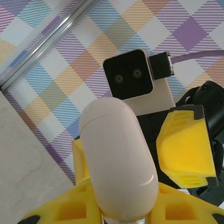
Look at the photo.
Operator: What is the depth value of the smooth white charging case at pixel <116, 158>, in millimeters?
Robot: Its depth is about 62 mm.
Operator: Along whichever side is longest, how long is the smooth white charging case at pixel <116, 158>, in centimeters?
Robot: 4.4 cm or so.
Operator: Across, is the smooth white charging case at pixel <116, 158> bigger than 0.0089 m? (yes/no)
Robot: yes
